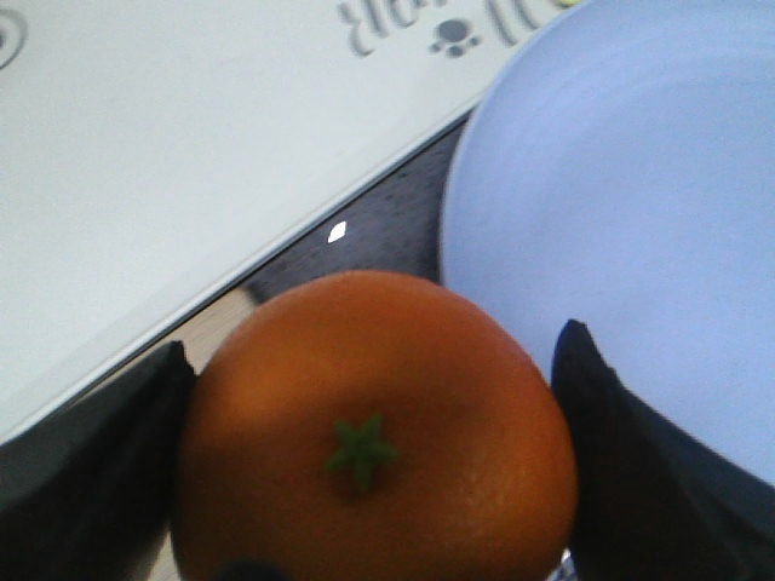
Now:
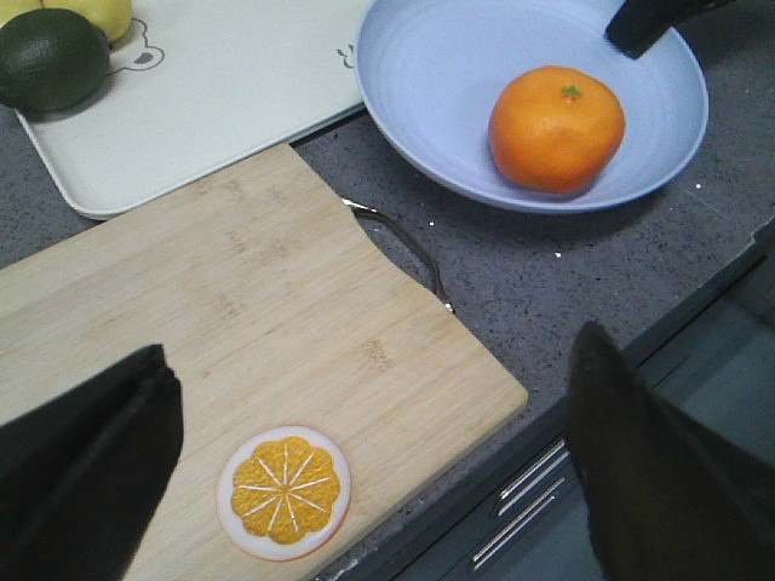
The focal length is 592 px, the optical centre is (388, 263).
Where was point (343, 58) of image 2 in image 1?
[342, 34]
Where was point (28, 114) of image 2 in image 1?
out of view
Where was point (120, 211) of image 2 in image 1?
out of view
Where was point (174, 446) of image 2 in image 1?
on the gripper
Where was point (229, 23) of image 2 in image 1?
out of view
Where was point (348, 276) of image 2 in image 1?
out of view
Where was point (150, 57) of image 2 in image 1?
out of view
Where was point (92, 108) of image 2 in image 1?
out of view
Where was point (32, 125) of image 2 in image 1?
out of view
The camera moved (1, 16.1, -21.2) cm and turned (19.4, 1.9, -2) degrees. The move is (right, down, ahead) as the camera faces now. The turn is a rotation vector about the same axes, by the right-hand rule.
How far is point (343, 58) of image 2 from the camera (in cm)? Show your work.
Same point in image 1: (342, 34)
Lens distortion: small
With the camera's turn undone = (342, 34) rotated by (-19.4, -1.9, 2) degrees = (330, 243)
Parallax in y = 243 - 58 = 185 px
Pixels from centre = 243 - 263 = -20 px
Depth = (focal length · move down - pixels from centre · move ahead) / parallax = (592 · 16.1 - (-20) · (-21.2)) / 185 = (9531.2 - 424) / 185 = 9107.2 / 185 = 49.2 cm
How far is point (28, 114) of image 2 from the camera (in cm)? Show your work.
Same point in image 1: out of view, so can't triangulate
Estimated depth ≈ 44.9 cm
